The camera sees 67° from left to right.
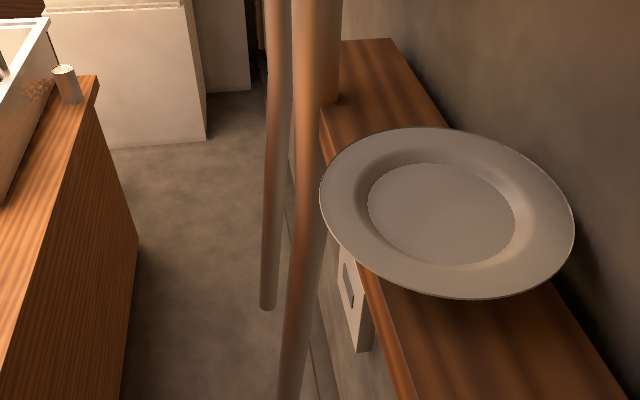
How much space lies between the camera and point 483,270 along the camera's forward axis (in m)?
0.339

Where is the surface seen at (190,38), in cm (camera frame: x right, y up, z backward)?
(-72.2, 90.0, -269.5)

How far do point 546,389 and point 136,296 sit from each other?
2.151 metres

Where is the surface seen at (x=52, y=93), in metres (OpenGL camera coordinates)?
(-0.968, 0.385, -1.749)

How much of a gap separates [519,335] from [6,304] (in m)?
1.130

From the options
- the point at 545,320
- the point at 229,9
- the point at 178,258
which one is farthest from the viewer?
the point at 229,9

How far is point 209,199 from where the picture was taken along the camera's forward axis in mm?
2695

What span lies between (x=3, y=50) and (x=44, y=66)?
18.9cm

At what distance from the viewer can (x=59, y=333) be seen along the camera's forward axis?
1.366m

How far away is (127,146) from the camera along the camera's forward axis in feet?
9.914

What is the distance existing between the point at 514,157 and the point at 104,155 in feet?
6.207

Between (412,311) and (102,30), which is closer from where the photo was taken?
(412,311)

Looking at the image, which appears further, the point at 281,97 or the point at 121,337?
the point at 121,337

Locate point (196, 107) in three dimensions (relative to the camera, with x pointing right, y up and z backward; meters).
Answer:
(-0.747, 0.559, -2.925)

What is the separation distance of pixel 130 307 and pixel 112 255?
331mm

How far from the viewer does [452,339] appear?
1.146 ft

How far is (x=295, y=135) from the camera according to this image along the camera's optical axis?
2.041 feet

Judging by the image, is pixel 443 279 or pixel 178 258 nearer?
pixel 443 279

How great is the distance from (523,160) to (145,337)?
1.969 meters

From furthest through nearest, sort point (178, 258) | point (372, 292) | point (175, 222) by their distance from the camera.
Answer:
1. point (175, 222)
2. point (178, 258)
3. point (372, 292)

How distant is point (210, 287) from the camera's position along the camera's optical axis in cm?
225.4

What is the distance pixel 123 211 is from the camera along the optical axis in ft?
7.208

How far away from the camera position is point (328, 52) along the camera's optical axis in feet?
1.741
